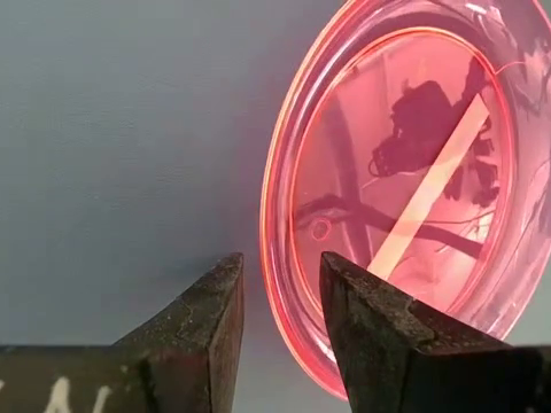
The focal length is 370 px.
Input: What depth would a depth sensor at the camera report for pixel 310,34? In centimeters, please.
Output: 11.3
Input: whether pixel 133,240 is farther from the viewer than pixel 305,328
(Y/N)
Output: N.
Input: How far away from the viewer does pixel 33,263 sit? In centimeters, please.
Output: 8.5
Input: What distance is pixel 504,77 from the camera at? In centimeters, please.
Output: 16.2
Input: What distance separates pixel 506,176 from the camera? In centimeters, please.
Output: 17.6
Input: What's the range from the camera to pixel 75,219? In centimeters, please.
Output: 8.8
